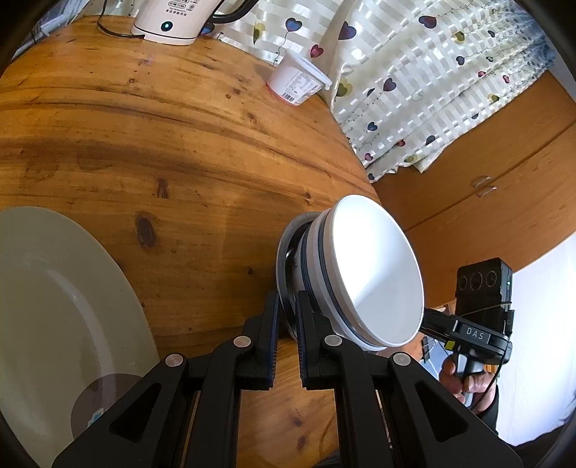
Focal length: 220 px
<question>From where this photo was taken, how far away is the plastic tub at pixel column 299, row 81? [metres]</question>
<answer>0.333 m</answer>
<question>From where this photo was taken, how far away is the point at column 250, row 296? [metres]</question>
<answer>0.164 m</answer>
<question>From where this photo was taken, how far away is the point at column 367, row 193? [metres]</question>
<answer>0.427 m</answer>
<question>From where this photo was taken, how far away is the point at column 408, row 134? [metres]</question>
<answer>0.801 m</answer>
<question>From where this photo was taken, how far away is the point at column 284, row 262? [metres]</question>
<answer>0.139 m</answer>
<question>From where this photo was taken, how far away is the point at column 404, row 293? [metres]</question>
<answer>0.160 m</answer>
